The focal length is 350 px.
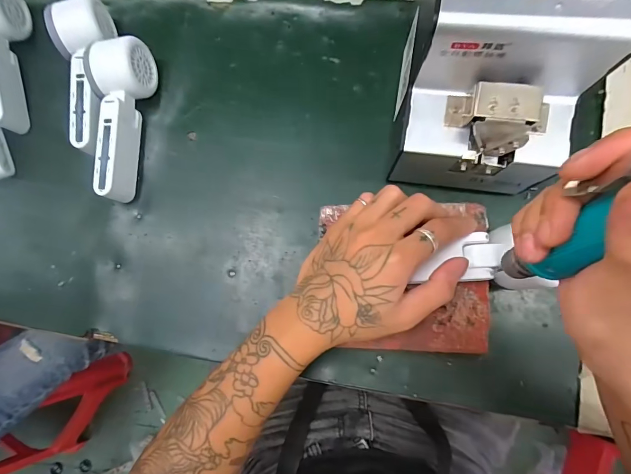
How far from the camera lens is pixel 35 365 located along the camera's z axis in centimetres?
54.9

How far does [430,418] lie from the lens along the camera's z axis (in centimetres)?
44.4

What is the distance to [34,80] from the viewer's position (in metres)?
0.434

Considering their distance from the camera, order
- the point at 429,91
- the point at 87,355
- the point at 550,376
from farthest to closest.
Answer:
the point at 87,355 → the point at 550,376 → the point at 429,91

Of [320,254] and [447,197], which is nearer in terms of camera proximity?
[320,254]

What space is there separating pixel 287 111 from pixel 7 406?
0.639 meters

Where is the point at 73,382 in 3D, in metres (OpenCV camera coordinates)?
(-0.672, 0.403, 0.882)

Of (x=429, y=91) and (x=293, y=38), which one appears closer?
(x=429, y=91)

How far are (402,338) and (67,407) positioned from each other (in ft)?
3.773

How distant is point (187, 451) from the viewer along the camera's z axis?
27.2cm

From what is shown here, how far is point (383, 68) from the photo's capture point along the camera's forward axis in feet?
1.295

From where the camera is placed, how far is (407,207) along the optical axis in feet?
0.909

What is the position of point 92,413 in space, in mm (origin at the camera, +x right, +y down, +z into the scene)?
(-677, 535, 967)

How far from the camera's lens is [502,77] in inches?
11.67

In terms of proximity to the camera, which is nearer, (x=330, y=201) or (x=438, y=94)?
(x=438, y=94)

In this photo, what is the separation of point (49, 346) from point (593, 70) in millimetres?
775

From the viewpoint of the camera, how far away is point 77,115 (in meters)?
0.362

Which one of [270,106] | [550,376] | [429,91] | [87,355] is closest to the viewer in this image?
[429,91]

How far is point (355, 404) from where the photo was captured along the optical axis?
1.611 ft

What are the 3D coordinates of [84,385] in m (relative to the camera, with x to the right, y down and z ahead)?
(-0.661, 0.425, 0.916)

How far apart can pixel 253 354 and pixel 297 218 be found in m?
0.152

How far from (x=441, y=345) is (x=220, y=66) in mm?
370

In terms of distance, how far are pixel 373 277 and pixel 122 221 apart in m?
0.288
